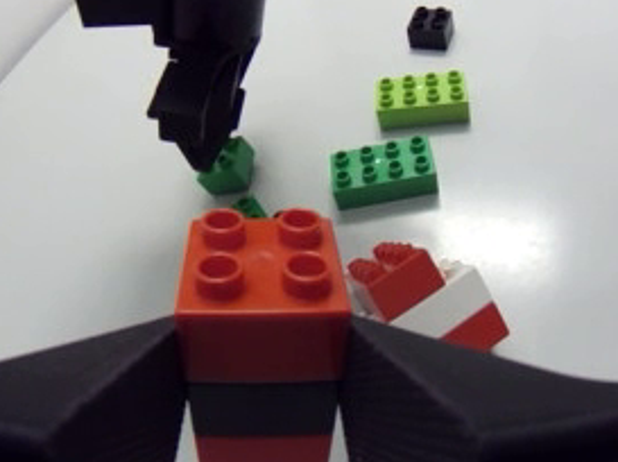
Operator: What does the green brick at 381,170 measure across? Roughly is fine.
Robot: about 35 mm
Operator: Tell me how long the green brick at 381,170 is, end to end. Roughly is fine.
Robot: about 61 mm
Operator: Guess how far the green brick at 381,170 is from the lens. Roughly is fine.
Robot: about 301 mm
